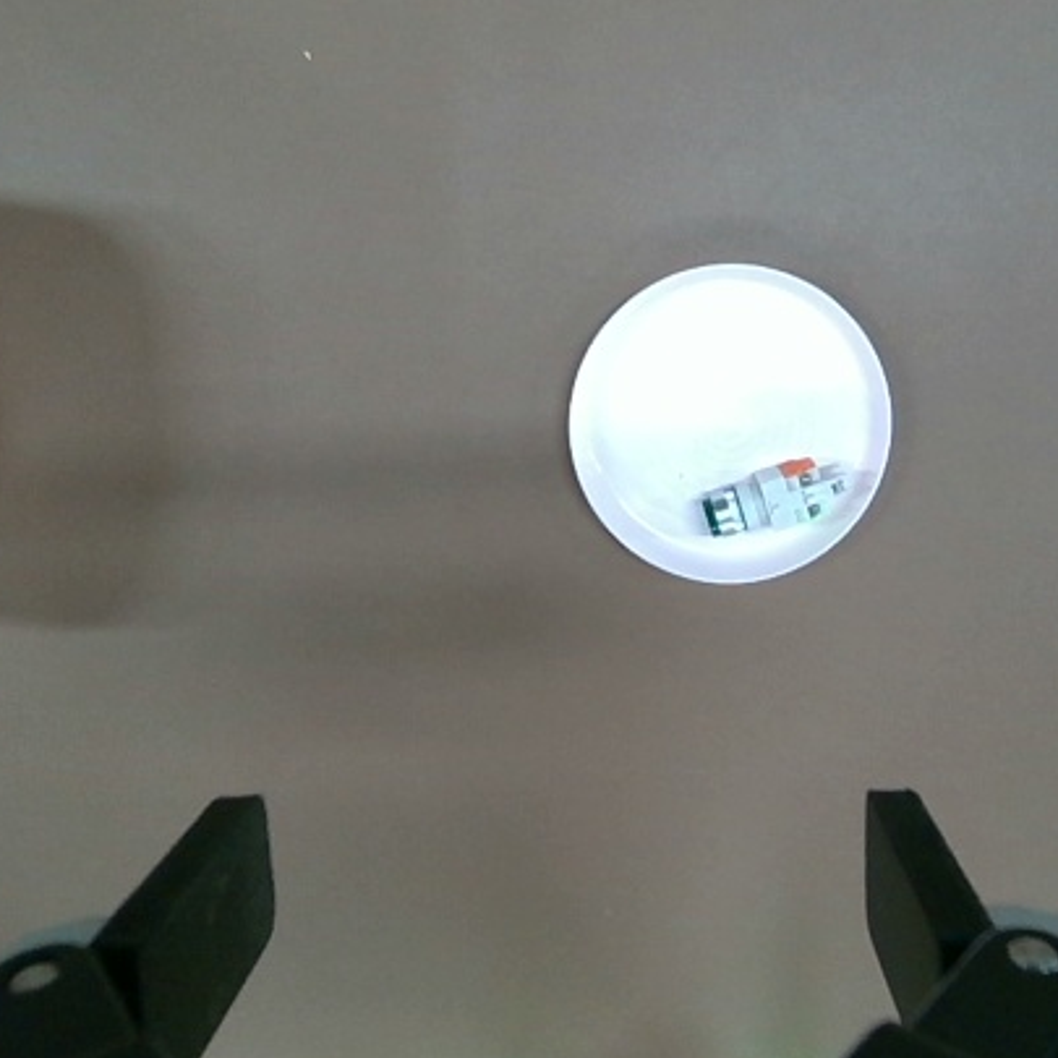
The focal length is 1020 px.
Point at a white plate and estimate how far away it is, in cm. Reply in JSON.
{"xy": [730, 372], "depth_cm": 58.5}
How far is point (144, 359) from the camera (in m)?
0.60
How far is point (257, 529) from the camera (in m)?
0.61
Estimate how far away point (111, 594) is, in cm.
62.0
